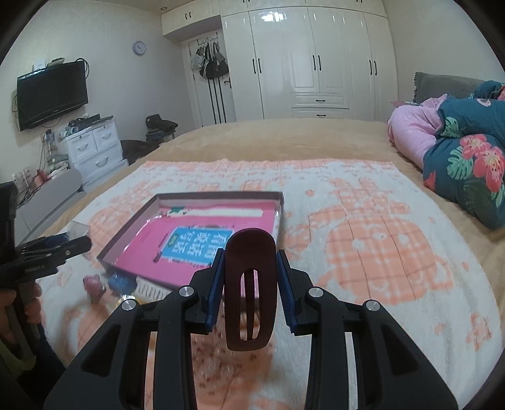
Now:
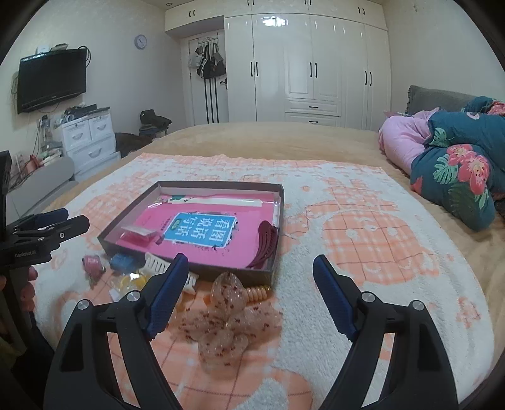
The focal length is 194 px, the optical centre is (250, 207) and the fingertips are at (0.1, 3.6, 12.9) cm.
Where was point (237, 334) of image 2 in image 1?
[223, 363]
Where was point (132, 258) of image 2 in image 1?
[127, 279]
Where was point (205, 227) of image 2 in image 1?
[201, 243]
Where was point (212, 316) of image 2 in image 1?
[201, 343]
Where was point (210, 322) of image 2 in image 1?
[199, 349]
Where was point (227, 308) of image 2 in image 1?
[215, 336]
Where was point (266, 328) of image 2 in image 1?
[253, 358]
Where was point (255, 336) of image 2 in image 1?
[242, 366]
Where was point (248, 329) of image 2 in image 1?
[234, 359]
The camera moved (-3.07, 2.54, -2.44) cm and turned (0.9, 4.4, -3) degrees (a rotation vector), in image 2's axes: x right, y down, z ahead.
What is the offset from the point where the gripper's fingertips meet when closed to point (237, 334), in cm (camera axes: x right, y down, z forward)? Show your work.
In image 1: (223, 363)
Lens distortion: too large to triangulate
Depth by eye: about 15.2 cm
Right of the camera: about -1.3 cm
Down from the camera: about 11.7 cm
From the fingertips = (right, down, depth) - fingertips = (-1.3, 11.7, 15.2) - (0.1, 3.6, 12.9) = (-1.4, 8.1, 2.3) cm
Would the fingertips close on that exact spot? no
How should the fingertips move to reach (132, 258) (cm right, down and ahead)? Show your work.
In image 1: (127, 279)
Lens distortion: too large to triangulate
Depth by eye: about 24.2 cm
Right of the camera: about -17.6 cm
Down from the camera: about 7.5 cm
From the fingertips = (right, down, depth) - fingertips = (-17.6, 7.5, 24.2) - (0.1, 3.6, 12.9) = (-17.7, 3.9, 11.3) cm
Would the fingertips close on that exact spot? no
